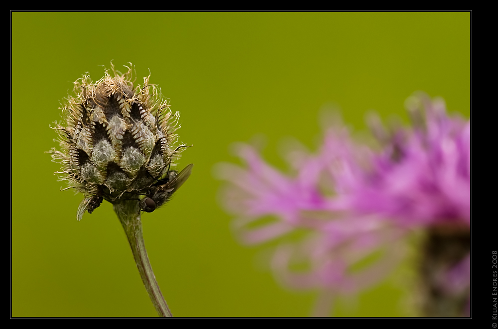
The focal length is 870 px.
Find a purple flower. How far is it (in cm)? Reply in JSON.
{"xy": [361, 202], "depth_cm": 10.3}
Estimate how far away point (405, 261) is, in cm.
10.2
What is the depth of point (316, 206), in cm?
10.9
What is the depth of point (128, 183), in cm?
7.4
